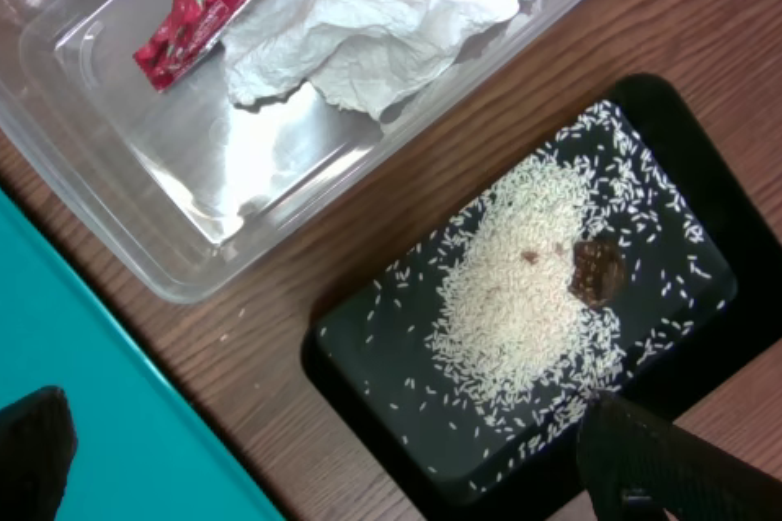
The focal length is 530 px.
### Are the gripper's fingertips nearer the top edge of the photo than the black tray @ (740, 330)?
no

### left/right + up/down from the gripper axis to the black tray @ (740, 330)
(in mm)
272 millimetres to the right, then 135 millimetres down

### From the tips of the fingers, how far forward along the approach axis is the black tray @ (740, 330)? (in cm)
roughly 21.5 centimetres

